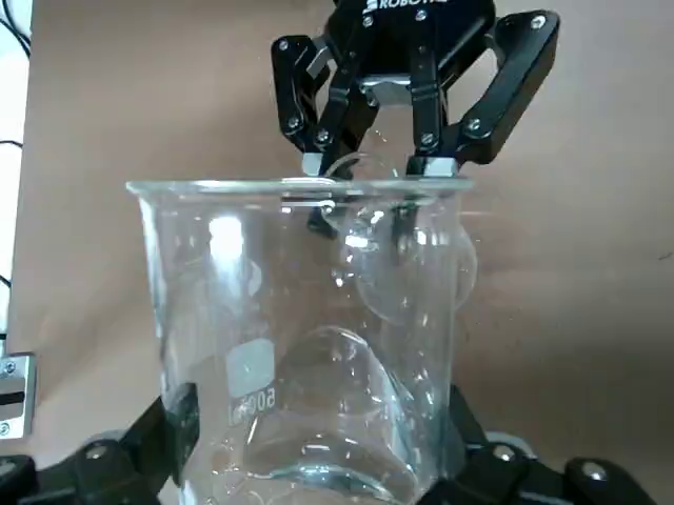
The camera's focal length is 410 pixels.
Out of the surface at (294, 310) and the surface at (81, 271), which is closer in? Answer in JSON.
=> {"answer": "surface at (294, 310)"}
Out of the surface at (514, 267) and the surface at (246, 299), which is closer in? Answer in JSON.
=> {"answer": "surface at (246, 299)"}
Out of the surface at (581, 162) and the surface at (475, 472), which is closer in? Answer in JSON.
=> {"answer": "surface at (475, 472)"}
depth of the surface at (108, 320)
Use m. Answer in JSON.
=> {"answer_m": 0.420}
